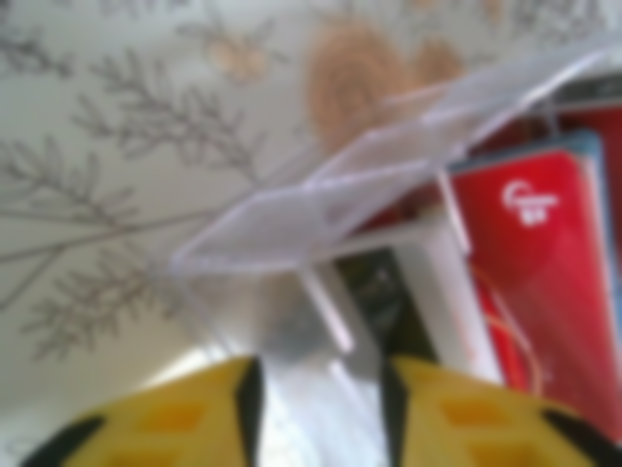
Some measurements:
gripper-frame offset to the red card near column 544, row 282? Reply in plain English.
Move the gripper 5.1 centimetres to the right, 2.4 centimetres up and 0.3 centimetres forward.
